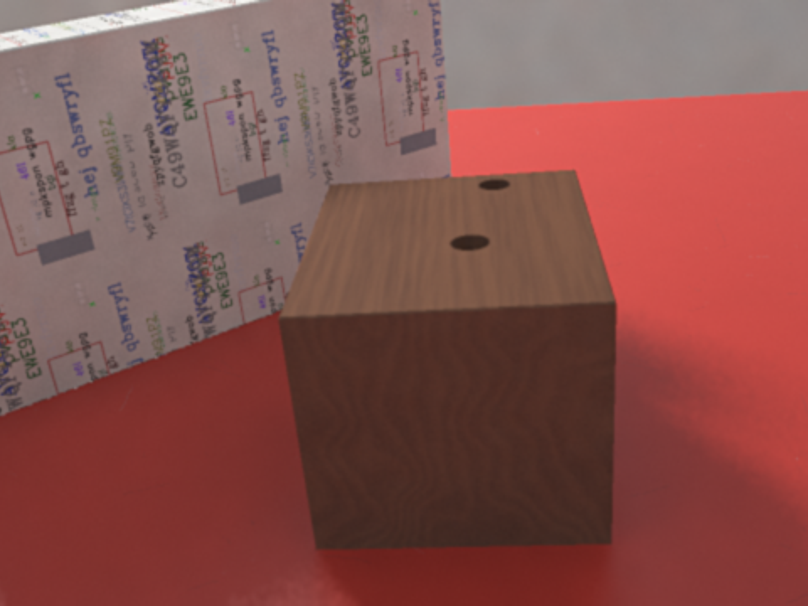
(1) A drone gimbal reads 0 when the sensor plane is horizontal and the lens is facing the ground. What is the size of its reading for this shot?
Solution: ~63 deg
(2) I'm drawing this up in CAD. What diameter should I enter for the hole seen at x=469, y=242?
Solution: ~0.011 m
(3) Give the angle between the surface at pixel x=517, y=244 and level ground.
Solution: ~0 deg
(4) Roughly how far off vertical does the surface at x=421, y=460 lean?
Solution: ~0 deg
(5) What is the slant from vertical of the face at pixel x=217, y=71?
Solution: ~0 deg
